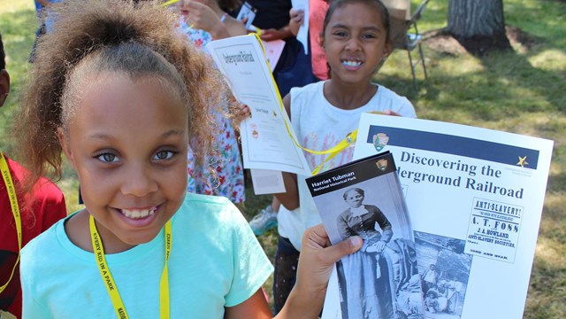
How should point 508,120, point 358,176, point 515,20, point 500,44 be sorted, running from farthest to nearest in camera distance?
point 515,20, point 500,44, point 508,120, point 358,176

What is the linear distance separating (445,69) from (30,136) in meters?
6.31

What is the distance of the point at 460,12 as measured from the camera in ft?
25.0

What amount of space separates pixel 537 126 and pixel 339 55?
3.78 metres

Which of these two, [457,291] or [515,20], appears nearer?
[457,291]

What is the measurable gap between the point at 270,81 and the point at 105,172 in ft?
2.64

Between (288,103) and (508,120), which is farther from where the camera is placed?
(508,120)

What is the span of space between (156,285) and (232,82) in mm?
869

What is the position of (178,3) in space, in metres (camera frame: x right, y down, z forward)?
(-0.50, -0.74, 2.68)

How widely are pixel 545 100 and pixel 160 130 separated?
562cm

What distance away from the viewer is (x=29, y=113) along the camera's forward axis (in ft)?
4.48

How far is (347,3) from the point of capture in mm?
2199

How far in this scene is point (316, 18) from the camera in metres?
3.41

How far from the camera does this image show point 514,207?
1.20 metres

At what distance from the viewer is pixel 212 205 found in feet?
4.75

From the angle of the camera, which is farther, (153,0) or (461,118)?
(461,118)

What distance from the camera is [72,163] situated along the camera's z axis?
1269 millimetres

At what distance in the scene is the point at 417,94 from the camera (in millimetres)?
6312

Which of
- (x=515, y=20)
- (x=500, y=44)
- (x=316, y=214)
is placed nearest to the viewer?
(x=316, y=214)

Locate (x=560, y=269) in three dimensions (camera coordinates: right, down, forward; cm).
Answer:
(165, 65, 334)

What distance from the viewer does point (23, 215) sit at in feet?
5.51

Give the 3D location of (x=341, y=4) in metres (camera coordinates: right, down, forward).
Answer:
(0.23, -0.61, 2.21)

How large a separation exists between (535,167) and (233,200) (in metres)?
2.15
